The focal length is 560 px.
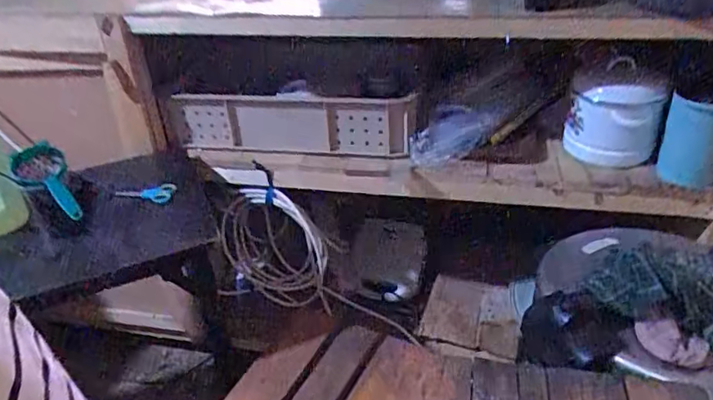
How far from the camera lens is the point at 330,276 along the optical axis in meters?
1.45

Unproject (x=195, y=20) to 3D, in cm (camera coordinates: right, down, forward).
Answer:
(-29.1, -32.7, 101.1)

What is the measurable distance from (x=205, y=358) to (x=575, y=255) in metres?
1.05

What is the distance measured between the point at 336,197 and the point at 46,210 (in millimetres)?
606

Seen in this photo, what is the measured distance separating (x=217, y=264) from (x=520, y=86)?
822mm

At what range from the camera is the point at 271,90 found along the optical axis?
3.452 ft

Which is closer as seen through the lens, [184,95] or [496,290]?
[184,95]

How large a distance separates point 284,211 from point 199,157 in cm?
21.6

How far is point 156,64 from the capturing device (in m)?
1.06

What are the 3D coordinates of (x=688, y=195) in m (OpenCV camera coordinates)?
(0.658, -0.009, 1.104)

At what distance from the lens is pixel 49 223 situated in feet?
2.94

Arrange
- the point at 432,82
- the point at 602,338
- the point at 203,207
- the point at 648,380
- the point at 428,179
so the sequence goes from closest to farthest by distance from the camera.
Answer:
the point at 648,380
the point at 602,338
the point at 432,82
the point at 428,179
the point at 203,207

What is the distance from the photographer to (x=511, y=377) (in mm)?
660

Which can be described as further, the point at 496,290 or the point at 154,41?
the point at 496,290

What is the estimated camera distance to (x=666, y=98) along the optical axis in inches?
41.11

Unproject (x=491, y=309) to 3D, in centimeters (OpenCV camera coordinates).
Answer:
(35.6, 28.9, 146.8)

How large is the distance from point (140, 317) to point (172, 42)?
0.79 metres

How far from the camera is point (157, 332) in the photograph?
1.52m

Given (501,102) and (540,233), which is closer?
(501,102)

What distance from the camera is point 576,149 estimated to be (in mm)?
1133

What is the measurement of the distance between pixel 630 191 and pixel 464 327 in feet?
1.98

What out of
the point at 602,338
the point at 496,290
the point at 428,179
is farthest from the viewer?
the point at 496,290

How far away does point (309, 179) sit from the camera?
1216 millimetres
